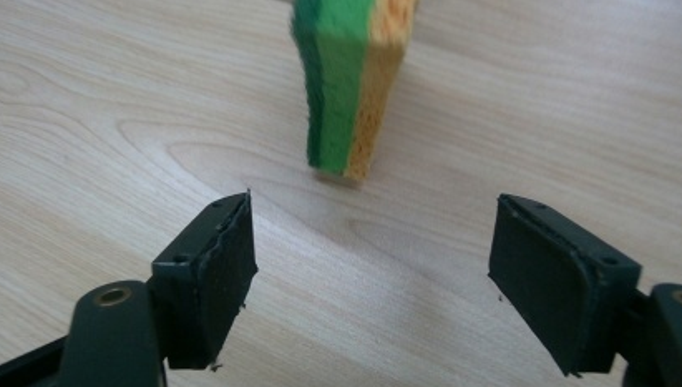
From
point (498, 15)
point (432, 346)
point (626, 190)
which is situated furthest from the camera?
point (498, 15)

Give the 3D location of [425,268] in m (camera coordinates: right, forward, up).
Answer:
(0.033, 0.141, -0.029)

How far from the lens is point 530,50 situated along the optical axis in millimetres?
186

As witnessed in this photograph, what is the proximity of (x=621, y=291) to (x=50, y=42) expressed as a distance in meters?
0.256

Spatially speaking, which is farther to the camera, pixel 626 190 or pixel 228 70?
pixel 228 70

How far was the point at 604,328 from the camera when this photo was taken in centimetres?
6.6

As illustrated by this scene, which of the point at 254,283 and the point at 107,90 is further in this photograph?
the point at 107,90

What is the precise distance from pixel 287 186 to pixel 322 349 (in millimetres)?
66

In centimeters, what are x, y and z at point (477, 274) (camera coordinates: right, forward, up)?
(5.3, 14.0, -3.2)

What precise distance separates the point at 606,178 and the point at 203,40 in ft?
0.674

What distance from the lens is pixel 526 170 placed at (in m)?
0.158

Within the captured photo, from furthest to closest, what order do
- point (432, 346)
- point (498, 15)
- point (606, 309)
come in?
point (498, 15)
point (432, 346)
point (606, 309)

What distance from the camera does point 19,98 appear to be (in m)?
0.173

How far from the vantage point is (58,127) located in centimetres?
16.7

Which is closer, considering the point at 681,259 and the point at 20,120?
the point at 681,259

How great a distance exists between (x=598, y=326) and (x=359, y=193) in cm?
10.0

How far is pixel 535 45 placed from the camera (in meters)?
0.188

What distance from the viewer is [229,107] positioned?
0.172 m

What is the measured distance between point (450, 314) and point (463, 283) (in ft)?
0.044

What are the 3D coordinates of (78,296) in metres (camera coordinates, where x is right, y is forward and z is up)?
(-0.100, 0.136, -0.039)

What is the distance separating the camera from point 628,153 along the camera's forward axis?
0.162 m

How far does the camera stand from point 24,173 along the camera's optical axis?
6.19 inches

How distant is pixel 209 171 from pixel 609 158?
17.8 cm
